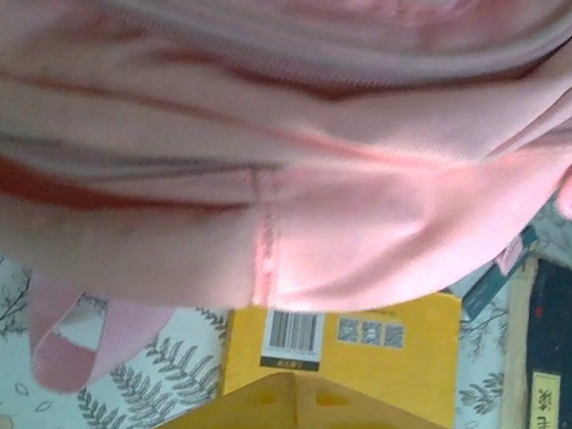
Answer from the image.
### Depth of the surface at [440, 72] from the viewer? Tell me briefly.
Approximately 12.6 centimetres.

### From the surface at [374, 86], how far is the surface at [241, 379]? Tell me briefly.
Estimated: 16.5 centimetres.

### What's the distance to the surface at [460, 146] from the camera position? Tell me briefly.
Somewhere near 12.5 centimetres.

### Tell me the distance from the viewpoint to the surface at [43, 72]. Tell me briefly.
12.8 centimetres, roughly.

